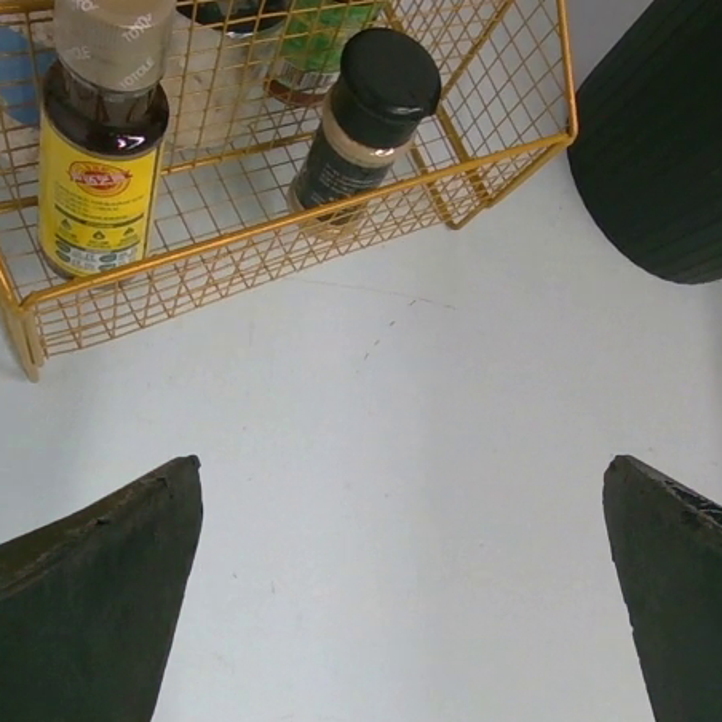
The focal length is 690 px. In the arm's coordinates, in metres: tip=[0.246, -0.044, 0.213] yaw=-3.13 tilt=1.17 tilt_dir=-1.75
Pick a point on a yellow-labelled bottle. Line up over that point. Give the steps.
Yellow-labelled bottle: at (106, 104)
Spot straight below the gripper: (234, 525)
Gap right in the image ≈ -0.070 m
Gap up in the image ≈ 0.109 m
Image right, in the arm's axes = (cos(yaw), sin(yaw)) = (cos(-3.13), sin(-3.13)) = (-1.000, -0.012)
Image up, in the arm's axes = (-sin(yaw), cos(yaw)) = (0.012, -1.000)
Move = gap right × image right + gap up × image up = -0.070 × (-1.000, -0.012) + 0.109 × (0.012, -1.000) = (0.071, -0.108) m
Target = tip + move = (0.246, -0.044) + (0.071, -0.108) = (0.317, -0.152) m
Length of the move = √(0.071² + (-0.108)²) = 0.129 m
Already lined up (within 0.02 m)? 0.129 ≥ 0.02, so no
